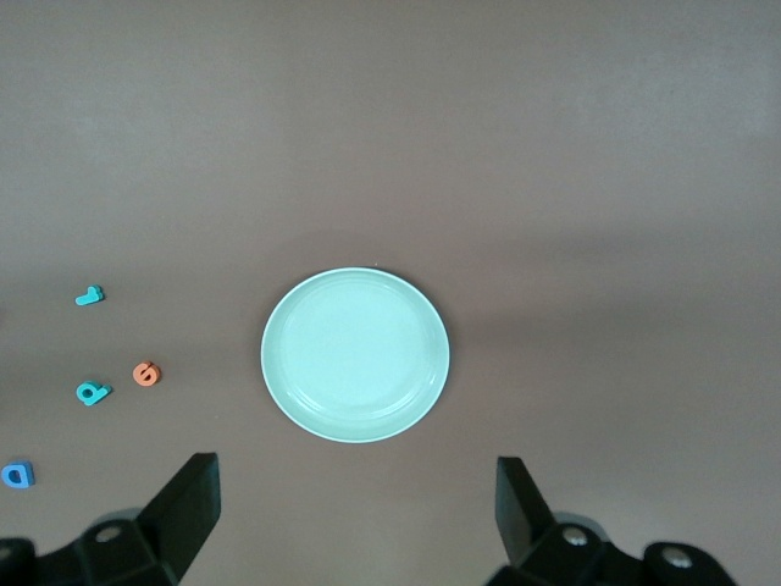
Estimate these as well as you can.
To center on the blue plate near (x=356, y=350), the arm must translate left.
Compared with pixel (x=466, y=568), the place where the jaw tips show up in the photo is higher.
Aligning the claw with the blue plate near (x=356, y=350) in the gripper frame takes 3 cm to the left and 4 cm down.
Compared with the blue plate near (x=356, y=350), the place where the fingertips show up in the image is lower.
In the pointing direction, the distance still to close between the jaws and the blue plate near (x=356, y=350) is 34 cm.
